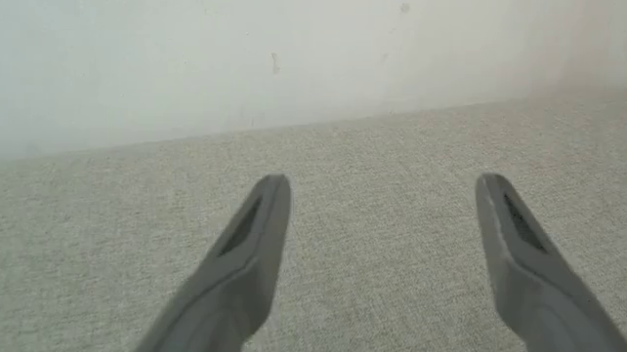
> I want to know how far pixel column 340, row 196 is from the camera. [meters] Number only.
0.246
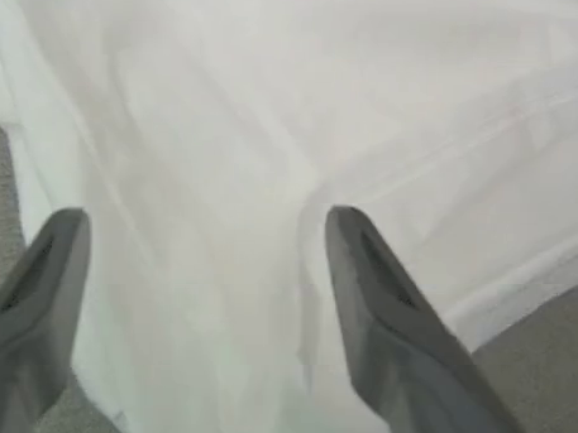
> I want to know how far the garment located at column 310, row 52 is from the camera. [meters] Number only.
0.212
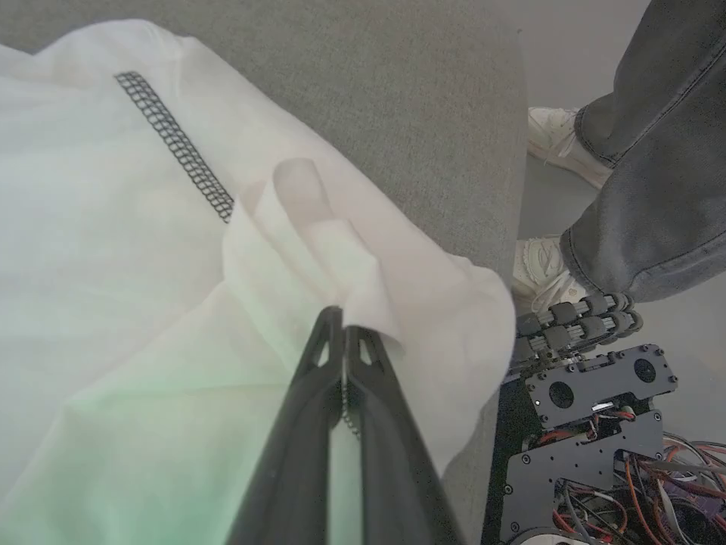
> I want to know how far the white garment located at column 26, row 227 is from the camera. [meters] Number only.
0.119
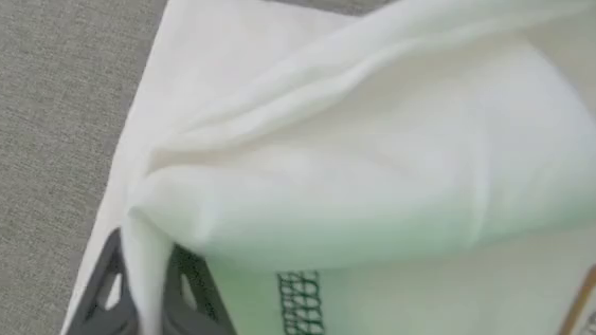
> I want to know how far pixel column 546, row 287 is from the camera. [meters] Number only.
0.167
